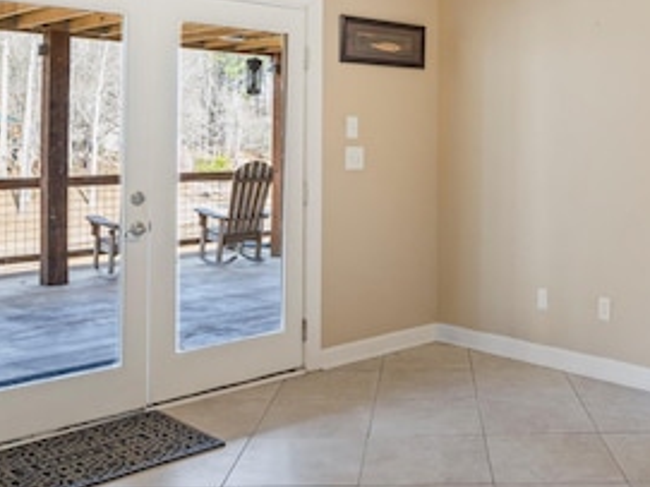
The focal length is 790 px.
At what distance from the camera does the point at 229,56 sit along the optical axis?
13.9 ft

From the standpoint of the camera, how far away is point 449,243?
5.18 m

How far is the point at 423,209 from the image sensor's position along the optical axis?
516 cm

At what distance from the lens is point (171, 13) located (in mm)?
3976

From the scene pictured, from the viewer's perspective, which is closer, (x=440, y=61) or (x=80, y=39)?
(x=80, y=39)

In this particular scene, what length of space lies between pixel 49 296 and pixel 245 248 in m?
1.01

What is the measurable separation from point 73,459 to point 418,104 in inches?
111

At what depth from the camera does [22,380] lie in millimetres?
3822

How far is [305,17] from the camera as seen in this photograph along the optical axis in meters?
4.45

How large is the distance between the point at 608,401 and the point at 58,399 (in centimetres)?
262

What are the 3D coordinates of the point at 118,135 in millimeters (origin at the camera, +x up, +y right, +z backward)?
(527, -957, -3901)

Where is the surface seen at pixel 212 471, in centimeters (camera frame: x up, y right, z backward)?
(-90, -43, -341)

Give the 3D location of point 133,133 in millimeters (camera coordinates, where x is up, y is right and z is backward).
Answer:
(544, -899, -3929)

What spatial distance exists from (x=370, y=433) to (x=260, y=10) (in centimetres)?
227

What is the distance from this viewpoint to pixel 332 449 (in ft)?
11.7

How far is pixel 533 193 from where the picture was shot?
4.61 metres

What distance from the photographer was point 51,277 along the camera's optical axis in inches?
151

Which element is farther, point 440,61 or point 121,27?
point 440,61

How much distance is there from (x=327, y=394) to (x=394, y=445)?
2.59 ft

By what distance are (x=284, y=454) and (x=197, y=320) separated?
1.04 meters
